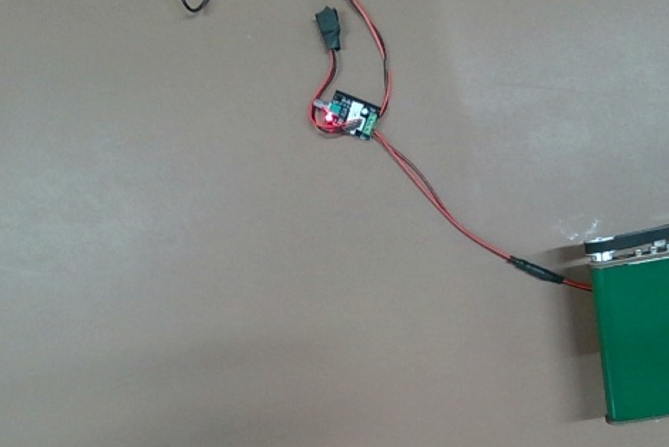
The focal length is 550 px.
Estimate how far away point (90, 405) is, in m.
0.618
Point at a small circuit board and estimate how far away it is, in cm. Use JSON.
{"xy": [345, 108], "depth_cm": 54.5}
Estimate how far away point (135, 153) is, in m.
0.571
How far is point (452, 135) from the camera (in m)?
0.554
